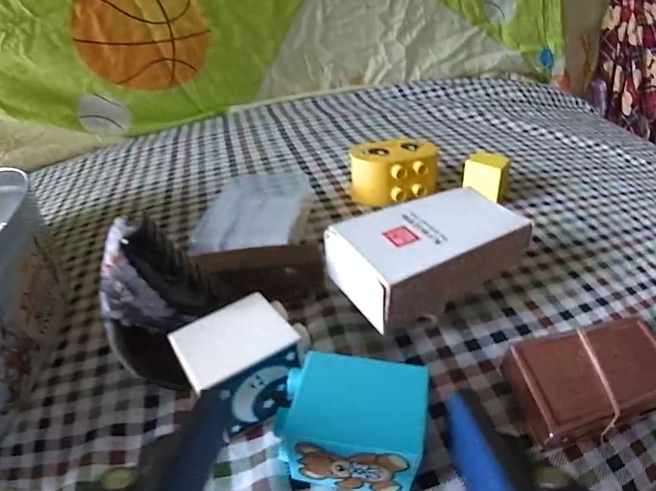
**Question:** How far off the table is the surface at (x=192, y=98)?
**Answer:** 33 mm

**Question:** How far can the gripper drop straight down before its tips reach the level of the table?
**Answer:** 18 mm

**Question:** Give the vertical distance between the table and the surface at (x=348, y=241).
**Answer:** 46 mm

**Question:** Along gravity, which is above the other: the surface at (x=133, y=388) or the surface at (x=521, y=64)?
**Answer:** the surface at (x=521, y=64)

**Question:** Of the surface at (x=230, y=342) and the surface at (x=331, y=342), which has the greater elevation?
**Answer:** the surface at (x=230, y=342)

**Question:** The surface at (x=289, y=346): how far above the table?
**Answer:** 29 mm

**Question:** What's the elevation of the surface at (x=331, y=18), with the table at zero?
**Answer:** 109 mm

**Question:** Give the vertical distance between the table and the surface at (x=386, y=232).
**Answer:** 46 mm

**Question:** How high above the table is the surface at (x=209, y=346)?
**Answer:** 30 mm

